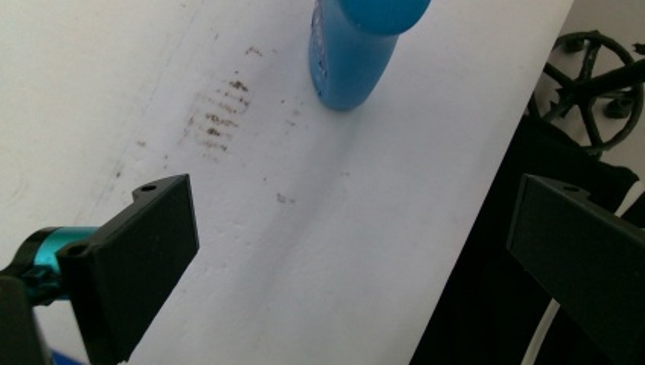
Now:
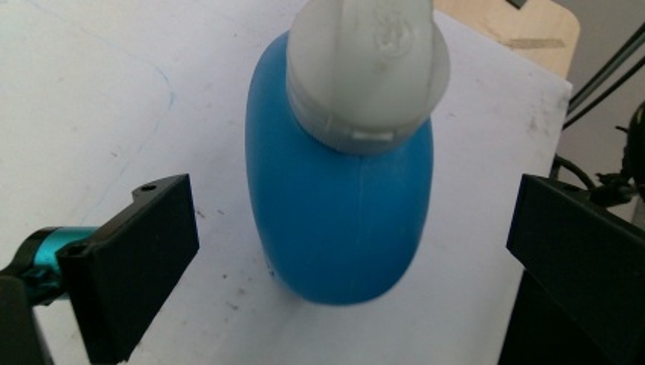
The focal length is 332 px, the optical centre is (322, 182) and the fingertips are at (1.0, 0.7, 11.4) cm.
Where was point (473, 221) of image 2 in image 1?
[490, 57]
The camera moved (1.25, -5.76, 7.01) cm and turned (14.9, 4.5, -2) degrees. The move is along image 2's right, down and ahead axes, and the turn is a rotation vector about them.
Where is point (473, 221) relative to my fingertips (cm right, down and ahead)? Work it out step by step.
In image 1: (490, 57)
Lens distortion: small
Without the rotation = (490, 57) rotated by (-14.9, -4.5, 2) degrees = (452, 156)
Parallax in y = 156 - 221 = -65 px
Pixels from centre = 156 - 182 = -26 px
Depth = (focal length × move down - pixels from centre × move ahead) / parallax = (332 × (-5.76) - (-26) × 7.01) / (-65) = (-1912.32 - (-182.26)) / (-65) = -1730.06 / (-65) = 26.6 cm
Right of the camera = (x - centre x) × depth / focal length = (473 - 322) × 26.6 / 332 = 12.1 cm
Down from the camera = (y - centre y) × depth / focal length = (221 - 182) × 26.6 / 332 = 3.1 cm
From the fingertips = (right, down, depth) - fingertips = (12.1, 3.1, 26.6) - (1.0, 0.7, 11.4) = (11.1, 2.4, 15.2) cm
Between the fingers? no
